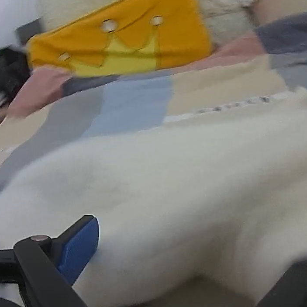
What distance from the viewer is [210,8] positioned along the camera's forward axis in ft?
3.266

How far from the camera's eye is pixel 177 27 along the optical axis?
912mm

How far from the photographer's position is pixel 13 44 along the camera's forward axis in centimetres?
130.0

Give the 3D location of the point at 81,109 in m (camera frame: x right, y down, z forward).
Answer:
(-0.153, -0.092, 0.682)

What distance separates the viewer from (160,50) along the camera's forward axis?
0.905 metres

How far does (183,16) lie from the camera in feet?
3.004

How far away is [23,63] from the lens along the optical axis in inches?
45.10

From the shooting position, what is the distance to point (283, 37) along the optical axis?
2.309ft

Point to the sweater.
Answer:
[216,177]

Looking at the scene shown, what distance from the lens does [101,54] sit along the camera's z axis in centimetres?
95.4

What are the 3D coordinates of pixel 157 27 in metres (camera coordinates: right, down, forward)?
(0.010, -0.367, 0.919)
